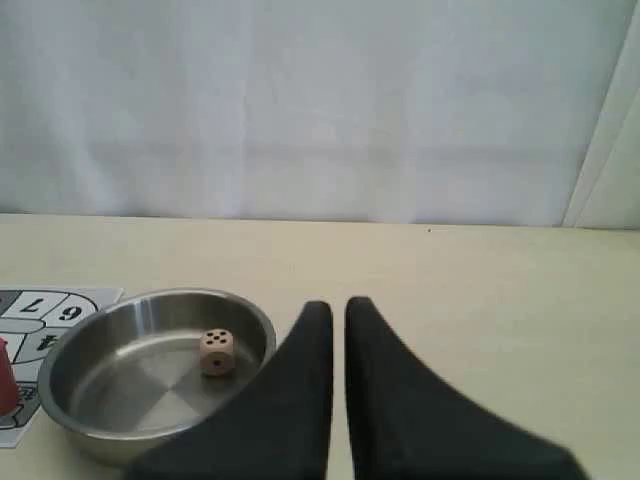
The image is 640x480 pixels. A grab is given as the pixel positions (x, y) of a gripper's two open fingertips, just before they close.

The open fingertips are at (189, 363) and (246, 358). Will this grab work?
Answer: Yes

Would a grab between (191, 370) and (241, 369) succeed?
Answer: Yes

